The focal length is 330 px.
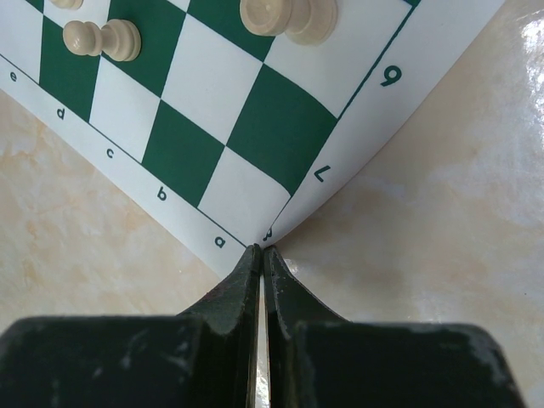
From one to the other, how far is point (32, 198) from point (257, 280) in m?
0.200

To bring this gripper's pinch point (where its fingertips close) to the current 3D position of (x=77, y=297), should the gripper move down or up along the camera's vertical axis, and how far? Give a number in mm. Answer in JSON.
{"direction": "down", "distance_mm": 48}

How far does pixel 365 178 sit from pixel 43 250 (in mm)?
240

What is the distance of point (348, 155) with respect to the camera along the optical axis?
4.78 inches

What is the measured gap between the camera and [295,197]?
13.6 centimetres

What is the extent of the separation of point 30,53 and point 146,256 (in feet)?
0.403

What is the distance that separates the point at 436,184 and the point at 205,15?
104 millimetres

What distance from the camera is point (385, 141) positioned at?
114 mm

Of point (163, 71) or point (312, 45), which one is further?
point (163, 71)

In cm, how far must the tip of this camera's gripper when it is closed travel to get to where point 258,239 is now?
0.7

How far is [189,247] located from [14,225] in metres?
0.170

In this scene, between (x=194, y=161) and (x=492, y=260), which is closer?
(x=492, y=260)

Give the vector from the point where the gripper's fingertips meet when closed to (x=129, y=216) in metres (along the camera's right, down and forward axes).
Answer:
(-0.076, -0.015, 0.037)

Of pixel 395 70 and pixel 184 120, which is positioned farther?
pixel 184 120

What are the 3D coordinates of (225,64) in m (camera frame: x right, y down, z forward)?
(-0.018, -0.055, 0.128)

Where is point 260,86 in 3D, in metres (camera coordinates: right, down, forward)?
(-0.004, -0.046, 0.126)

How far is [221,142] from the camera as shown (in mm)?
142

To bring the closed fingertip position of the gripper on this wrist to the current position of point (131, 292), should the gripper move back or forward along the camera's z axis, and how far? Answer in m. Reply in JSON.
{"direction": "forward", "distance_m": 0.065}

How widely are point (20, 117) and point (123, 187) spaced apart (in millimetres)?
83

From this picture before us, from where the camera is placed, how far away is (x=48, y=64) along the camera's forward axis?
16.9 centimetres

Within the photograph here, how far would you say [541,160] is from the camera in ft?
0.320

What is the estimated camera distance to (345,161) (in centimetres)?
12.2

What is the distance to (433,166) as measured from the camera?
0.363ft

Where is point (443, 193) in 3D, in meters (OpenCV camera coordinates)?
(0.058, -0.005, 0.113)

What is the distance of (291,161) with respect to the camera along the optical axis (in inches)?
5.16
